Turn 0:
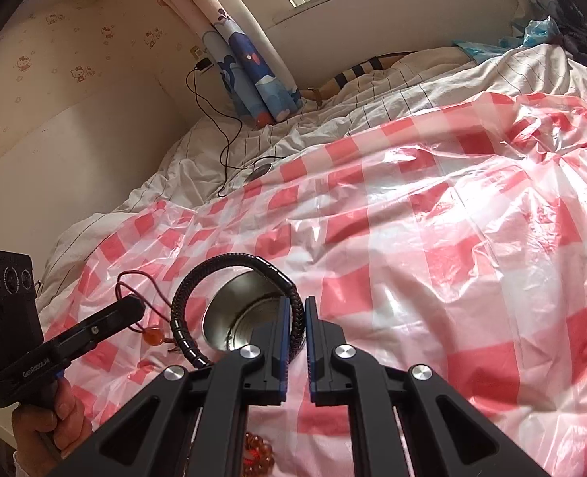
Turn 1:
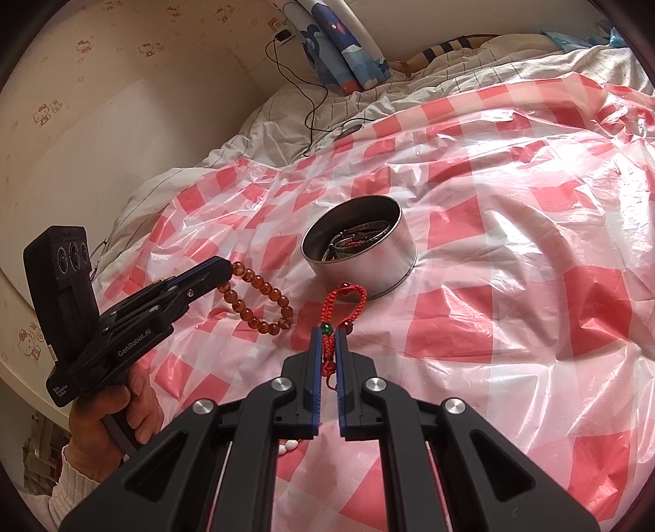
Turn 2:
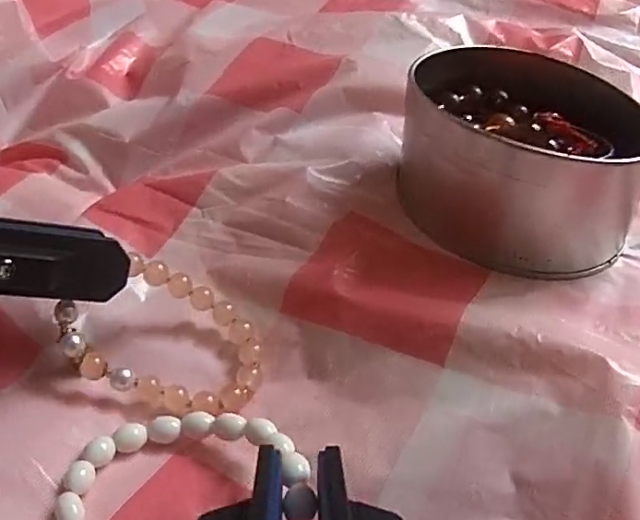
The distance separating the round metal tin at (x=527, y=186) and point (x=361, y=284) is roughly 2.4 inches.
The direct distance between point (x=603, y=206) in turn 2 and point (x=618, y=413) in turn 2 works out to 2.7 inches.
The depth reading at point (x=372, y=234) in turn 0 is 10.6 inches.
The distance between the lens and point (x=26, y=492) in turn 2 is 5.0 inches.
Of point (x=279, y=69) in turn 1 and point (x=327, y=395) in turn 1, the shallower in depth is point (x=327, y=395) in turn 1.
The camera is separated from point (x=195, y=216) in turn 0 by 24.0 inches.
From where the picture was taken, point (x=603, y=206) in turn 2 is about 6.7 inches away.
